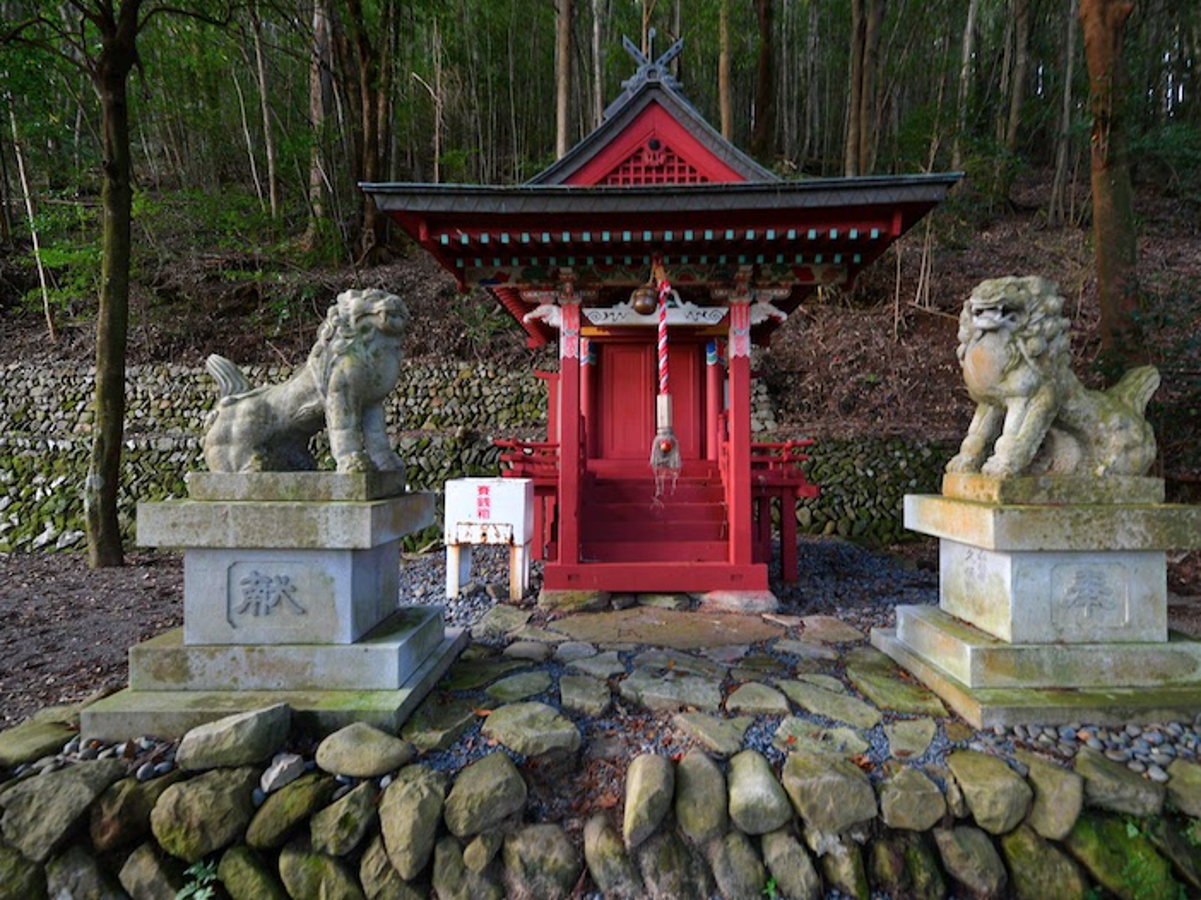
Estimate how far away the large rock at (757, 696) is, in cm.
321.7
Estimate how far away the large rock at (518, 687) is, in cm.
343.9
